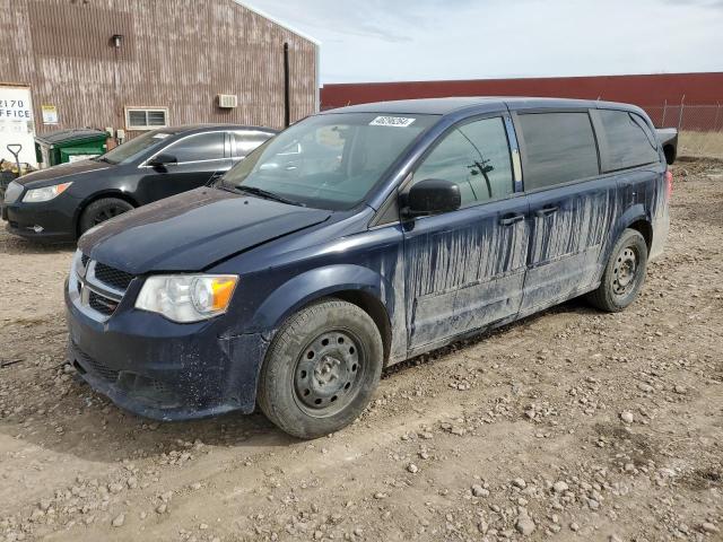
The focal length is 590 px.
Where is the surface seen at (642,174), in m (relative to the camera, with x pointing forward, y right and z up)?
(5.03, 2.38, 0.82)

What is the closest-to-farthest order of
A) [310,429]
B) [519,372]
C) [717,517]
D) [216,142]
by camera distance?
[717,517]
[310,429]
[519,372]
[216,142]

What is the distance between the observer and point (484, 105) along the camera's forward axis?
3.96 meters

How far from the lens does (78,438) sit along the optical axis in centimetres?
316

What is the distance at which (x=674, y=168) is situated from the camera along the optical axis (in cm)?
1678

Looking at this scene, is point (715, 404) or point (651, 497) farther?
point (715, 404)

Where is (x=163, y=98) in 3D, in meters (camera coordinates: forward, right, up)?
(20.28, -6.78, 5.89)

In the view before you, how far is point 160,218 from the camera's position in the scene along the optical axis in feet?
11.3

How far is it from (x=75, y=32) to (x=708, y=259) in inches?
733

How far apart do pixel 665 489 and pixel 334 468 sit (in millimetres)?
1581

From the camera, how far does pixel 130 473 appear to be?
2.88 meters

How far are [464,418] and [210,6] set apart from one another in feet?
67.2

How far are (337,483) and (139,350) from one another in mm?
1129

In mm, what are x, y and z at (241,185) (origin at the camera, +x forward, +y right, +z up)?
(3990, -809, 574)

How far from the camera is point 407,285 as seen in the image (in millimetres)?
3404

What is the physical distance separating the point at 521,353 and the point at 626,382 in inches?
28.8

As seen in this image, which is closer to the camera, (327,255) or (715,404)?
(327,255)

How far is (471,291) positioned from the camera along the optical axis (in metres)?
3.76

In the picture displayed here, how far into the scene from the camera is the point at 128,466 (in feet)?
9.62

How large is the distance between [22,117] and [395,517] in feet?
62.9

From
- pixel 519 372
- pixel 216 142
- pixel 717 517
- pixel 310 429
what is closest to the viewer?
pixel 717 517

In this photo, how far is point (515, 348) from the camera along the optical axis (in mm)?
4441
